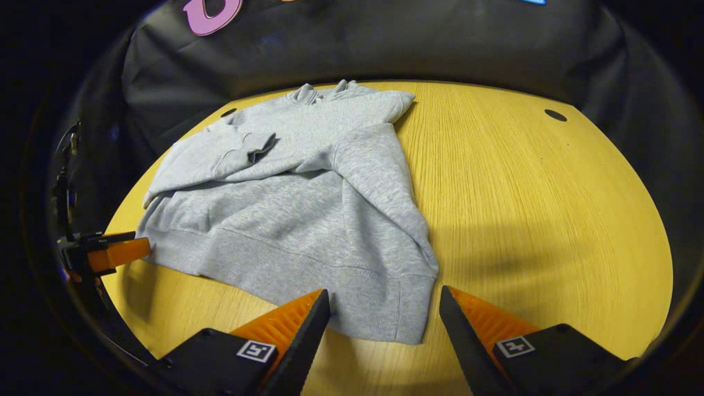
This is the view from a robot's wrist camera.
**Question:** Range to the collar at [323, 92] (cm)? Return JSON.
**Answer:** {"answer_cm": 44.1}

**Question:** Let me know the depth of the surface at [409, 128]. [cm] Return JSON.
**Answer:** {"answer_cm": 28.5}

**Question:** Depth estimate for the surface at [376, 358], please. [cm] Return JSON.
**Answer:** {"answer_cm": 10.7}

